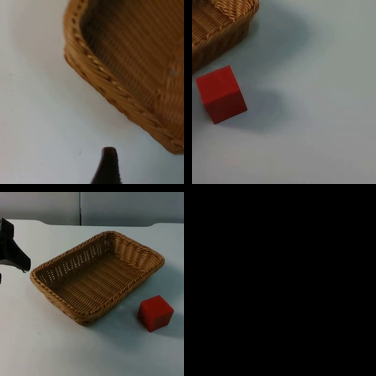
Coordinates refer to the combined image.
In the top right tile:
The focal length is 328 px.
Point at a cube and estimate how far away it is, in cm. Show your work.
Location: (221, 94)
Endpoints: (210, 72), (230, 117)
Span in the image = sqrt((230 - 210)^2 + (117 - 72)^2) = 49 px
Real span: about 6.8 cm
Depth = focal length * real span / span in the image = 328 * 6.8 / 49 = 45.5 cm
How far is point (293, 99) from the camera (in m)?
0.469
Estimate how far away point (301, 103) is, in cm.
46.3
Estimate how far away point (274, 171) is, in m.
0.402
